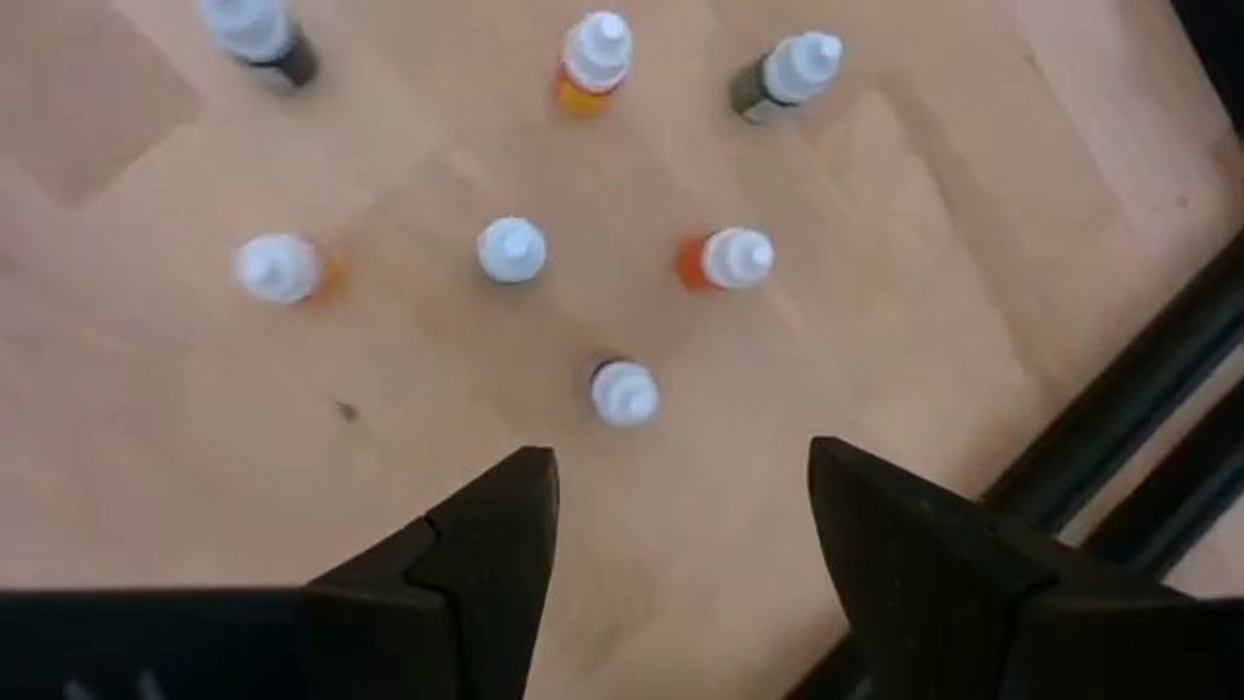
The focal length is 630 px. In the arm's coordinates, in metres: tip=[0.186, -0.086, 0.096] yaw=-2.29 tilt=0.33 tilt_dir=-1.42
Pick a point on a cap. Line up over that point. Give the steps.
Cap: at (624, 387)
Spot straight below the gripper: (609, 393)
Error right in the picture: about 0.005 m
Error up in the picture: about 0.002 m
Picture right, in the arm's axes = (cos(yaw), sin(yaw)) = (cos(-2.29), sin(-2.29)) = (-0.659, -0.752)
Picture up, in the arm's axes = (-sin(yaw), cos(yaw)) = (0.752, -0.659)
Move = error right * picture right + error up * picture up = 0.005 * (-0.659, -0.752) + 0.002 * (0.752, -0.659) = (-0.002, -0.005) m
Target = tip + move = (0.186, -0.086) + (-0.002, -0.005) = (0.184, -0.091) m
Length of the move = sqrt((-0.002)^2 + (-0.005)^2) = 0.005 m
Already lined up (within 0.02 m)? 0.005 < 0.02, so yes
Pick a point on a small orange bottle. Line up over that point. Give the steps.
Small orange bottle: at (593, 69)
Spot straight below the gripper: (609, 393)
Error right in the picture: about -0.003 m
Error up in the picture: about 0.087 m
Picture right, in the arm's axes = (cos(yaw), sin(yaw)) = (cos(-2.29), sin(-2.29)) = (-0.659, -0.752)
Picture up, in the arm's axes = (-sin(yaw), cos(yaw)) = (0.752, -0.659)
Move = error right * picture right + error up * picture up = -0.003 * (-0.659, -0.752) + 0.087 * (0.752, -0.659) = (0.067, -0.055) m
Target = tip + move = (0.186, -0.086) + (0.067, -0.055) = (0.253, -0.141) m
Length of the move = sqrt(0.067^2 + (-0.055)^2) = 0.087 m
Already lined up (within 0.02 m)? 0.087 >= 0.02, so no
